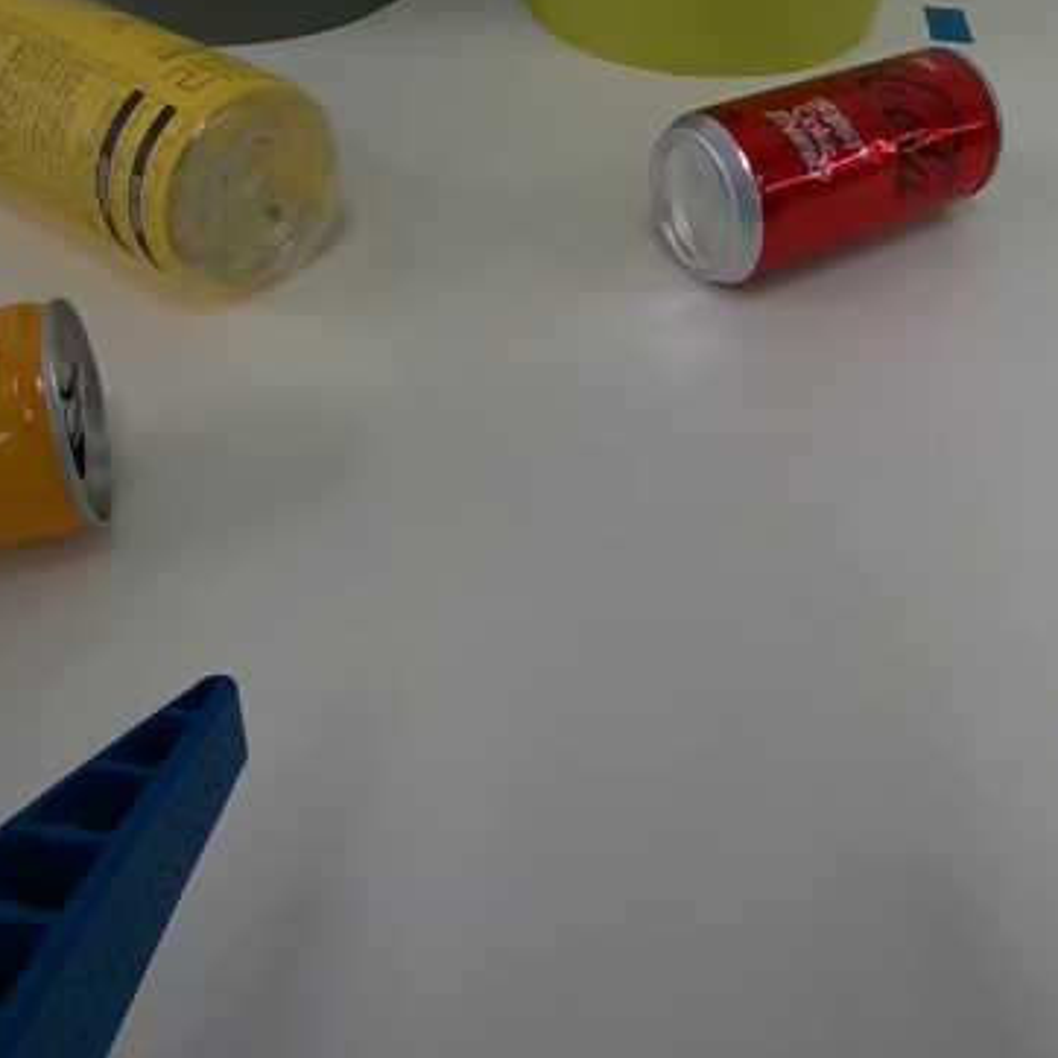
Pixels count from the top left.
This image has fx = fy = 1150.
Question: How far should the jaws open to grab the shiny red can at pixel x=825, y=159, in cm? Answer in a sentence.
Answer: In reality, the shiny red can at pixel x=825, y=159 is 5 centimetres wide.

Question: Give an estimate of the overall length of the shiny red can at pixel x=825, y=159. Use cm. Answer in a sentence.
Answer: The longest visible dimension of the shiny red can at pixel x=825, y=159 is 11 centimetres.

Question: I want to know how far the yellow plastic bottle at pixel x=138, y=153 is from the camera. Use cm. Answer in a sentence.
Answer: The estimated depth of the yellow plastic bottle at pixel x=138, y=153 from the camera is 30 centimetres.

Question: Estimate, in the real 3D scene, the distance from the shiny red can at pixel x=825, y=159 to the yellow plastic bottle at pixel x=138, y=153. Use cm. Answer in a sentence.
Answer: The 3D distance between the shiny red can at pixel x=825, y=159 and the yellow plastic bottle at pixel x=138, y=153 comes to 19 centimetres.

